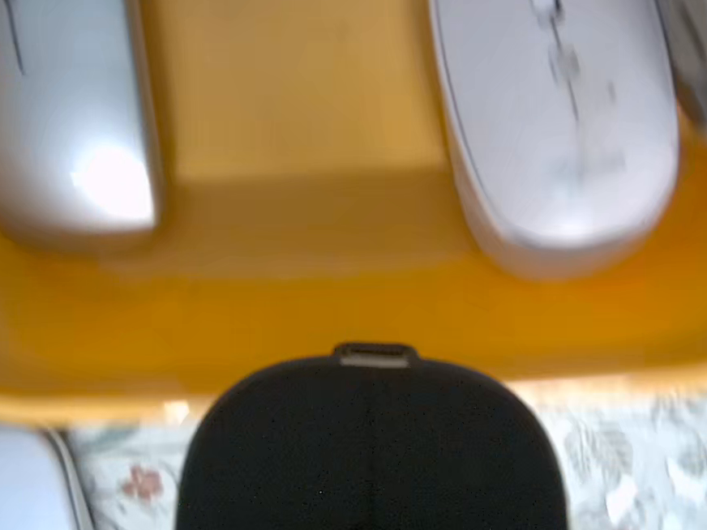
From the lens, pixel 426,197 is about 17.1 cm away.
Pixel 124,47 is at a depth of 14.6 cm.
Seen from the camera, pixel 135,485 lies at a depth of 20.5 cm.
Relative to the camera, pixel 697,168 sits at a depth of 15.7 cm.
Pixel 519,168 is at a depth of 14.5 cm.
